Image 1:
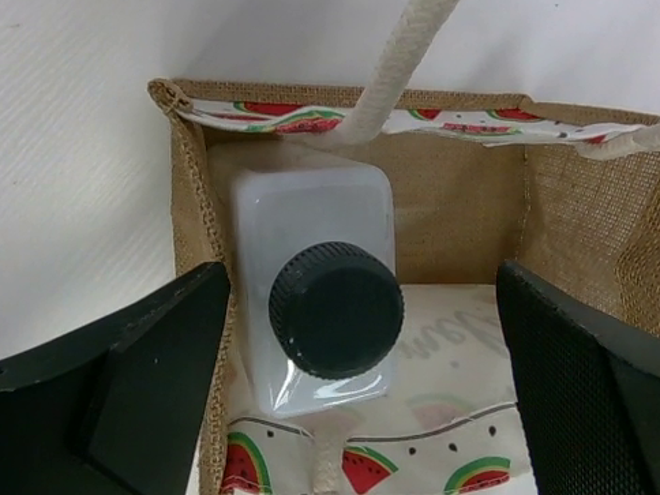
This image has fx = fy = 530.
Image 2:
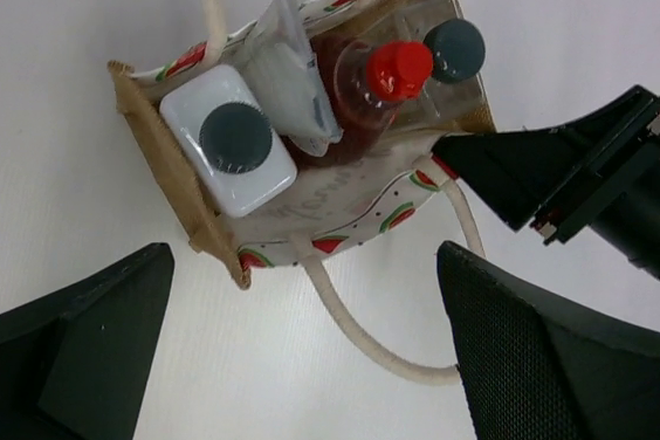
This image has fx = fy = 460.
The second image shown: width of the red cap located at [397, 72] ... 3.2 centimeters
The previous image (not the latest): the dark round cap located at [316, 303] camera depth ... 13.5 centimeters
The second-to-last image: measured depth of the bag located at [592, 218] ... 25.1 centimeters
